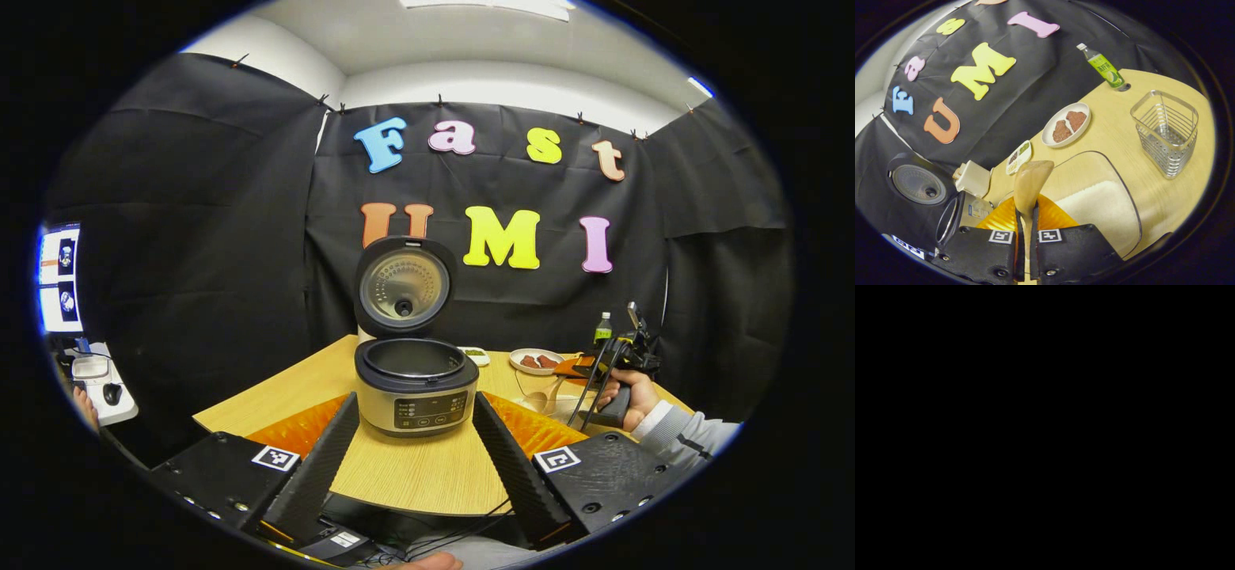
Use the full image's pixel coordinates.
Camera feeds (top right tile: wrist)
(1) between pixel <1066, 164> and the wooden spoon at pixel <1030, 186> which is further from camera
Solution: pixel <1066, 164>
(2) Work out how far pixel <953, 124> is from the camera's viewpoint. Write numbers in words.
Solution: sixty-five centimetres
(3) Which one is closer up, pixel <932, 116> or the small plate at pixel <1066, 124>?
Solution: the small plate at pixel <1066, 124>
